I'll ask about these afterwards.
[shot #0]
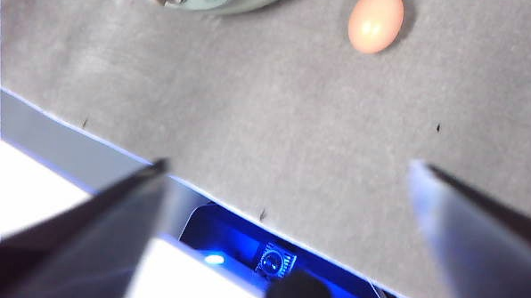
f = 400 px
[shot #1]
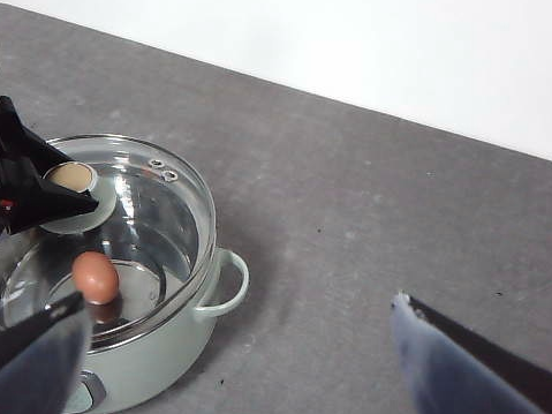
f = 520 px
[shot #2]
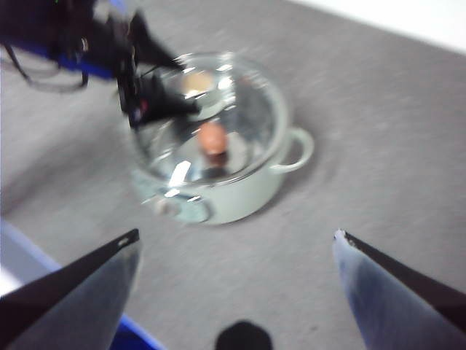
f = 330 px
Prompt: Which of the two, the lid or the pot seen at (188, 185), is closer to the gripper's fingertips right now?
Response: the pot

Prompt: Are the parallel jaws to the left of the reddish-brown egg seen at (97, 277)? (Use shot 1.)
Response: no

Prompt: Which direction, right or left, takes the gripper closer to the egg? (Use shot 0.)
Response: right

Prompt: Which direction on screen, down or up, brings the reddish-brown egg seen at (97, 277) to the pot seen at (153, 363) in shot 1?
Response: down

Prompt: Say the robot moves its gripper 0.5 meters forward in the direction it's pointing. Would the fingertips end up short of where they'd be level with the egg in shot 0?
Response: no

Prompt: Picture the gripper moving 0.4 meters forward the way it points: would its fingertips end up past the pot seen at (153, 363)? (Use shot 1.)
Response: yes

